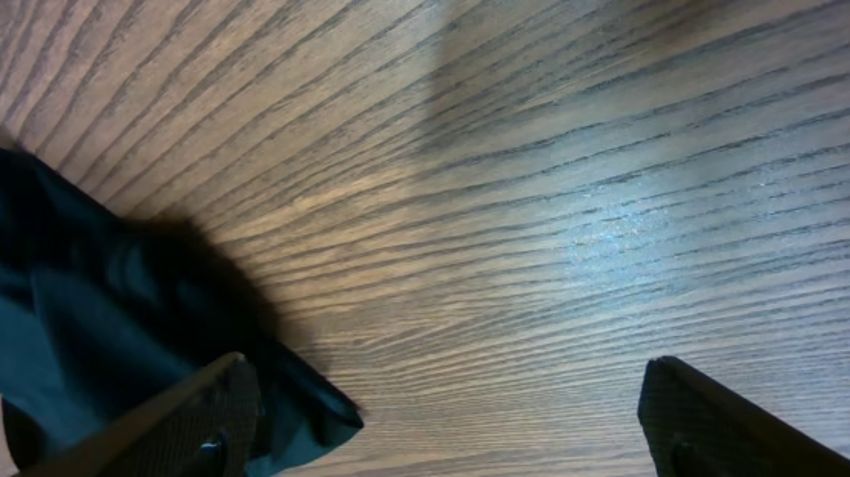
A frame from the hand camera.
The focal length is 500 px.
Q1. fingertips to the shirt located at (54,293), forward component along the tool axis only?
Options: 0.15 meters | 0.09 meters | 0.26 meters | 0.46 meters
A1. 0.09 meters

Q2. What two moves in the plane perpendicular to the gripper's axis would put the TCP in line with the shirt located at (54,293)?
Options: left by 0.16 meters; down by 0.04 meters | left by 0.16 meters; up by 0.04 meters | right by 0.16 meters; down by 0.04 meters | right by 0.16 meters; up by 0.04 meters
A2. left by 0.16 meters; down by 0.04 meters

